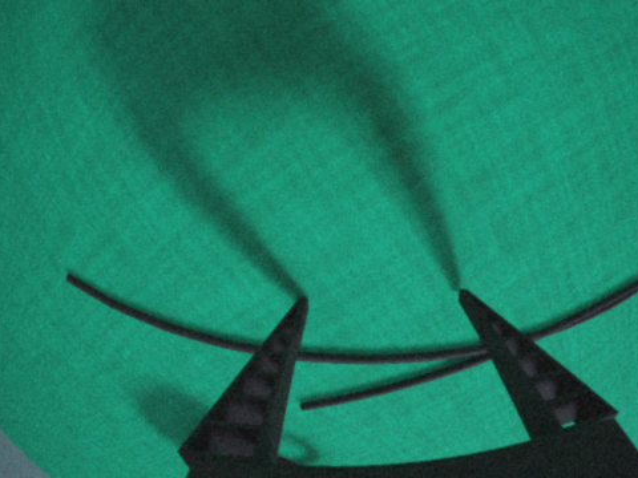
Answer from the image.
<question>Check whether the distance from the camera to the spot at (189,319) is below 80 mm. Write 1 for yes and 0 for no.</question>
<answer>0</answer>
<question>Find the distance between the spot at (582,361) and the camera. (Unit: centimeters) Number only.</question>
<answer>17.1</answer>
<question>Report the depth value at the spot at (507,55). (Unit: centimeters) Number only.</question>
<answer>11.3</answer>
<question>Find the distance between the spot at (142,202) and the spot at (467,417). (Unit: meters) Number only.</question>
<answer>0.253</answer>
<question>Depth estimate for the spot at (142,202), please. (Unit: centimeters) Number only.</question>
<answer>15.0</answer>
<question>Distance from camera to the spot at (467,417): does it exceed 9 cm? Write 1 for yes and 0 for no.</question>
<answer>1</answer>
